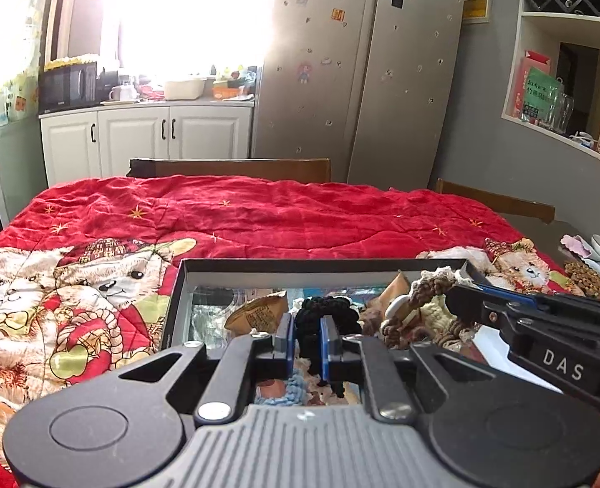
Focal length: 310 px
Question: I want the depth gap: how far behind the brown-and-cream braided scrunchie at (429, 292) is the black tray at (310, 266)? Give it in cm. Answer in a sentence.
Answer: Subtracting the depth of the brown-and-cream braided scrunchie at (429, 292) from that of the black tray at (310, 266) gives 10.2cm.

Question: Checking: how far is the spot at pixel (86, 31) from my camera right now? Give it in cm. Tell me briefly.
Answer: The spot at pixel (86, 31) sits 134.5cm from the camera.

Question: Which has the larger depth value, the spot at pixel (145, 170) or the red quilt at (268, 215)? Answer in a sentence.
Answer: Between the spot at pixel (145, 170) and the red quilt at (268, 215), the greater distance from the camera belongs to the spot at pixel (145, 170).

